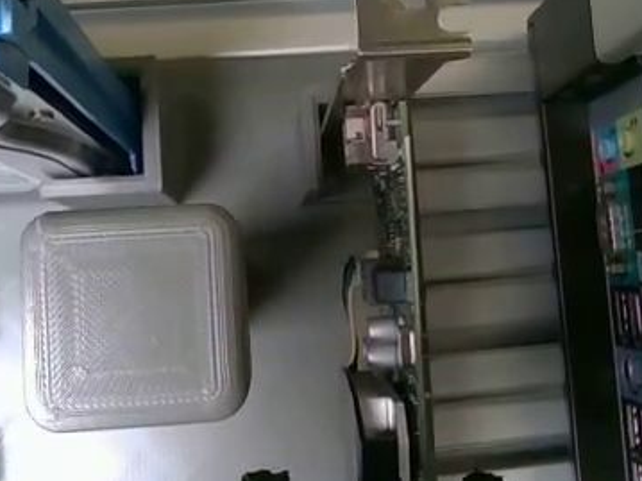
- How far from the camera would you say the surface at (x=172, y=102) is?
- about 23.1 cm
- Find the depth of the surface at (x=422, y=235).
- about 24.1 cm
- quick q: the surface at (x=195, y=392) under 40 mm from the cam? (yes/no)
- no
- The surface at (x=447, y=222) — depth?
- about 24.1 cm
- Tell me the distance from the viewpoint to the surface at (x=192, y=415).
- about 9.1 cm
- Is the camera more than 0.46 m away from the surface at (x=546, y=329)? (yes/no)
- no
